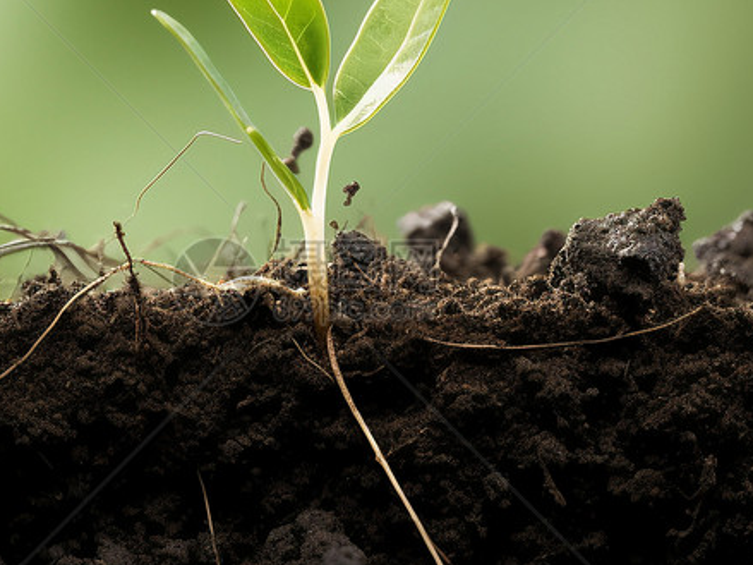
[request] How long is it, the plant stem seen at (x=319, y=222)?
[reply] 4 cm
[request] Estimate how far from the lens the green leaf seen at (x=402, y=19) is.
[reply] 16 cm
